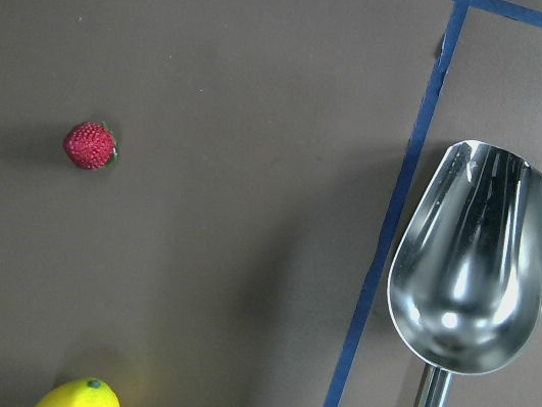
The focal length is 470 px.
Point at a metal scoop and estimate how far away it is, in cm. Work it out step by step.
Position in the image: (470, 264)
Endpoints: (460, 373), (475, 140)
Apparent span = √((475 − 460)² + (373 − 140)²) = 233 px
Actual span ≈ 14.7 cm
Depth = focal length × actual span / apparent span = 470 × 14.7 / 233 = 29.7 cm
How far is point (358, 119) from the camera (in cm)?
33.1
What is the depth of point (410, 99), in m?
0.329
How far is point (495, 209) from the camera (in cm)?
31.1
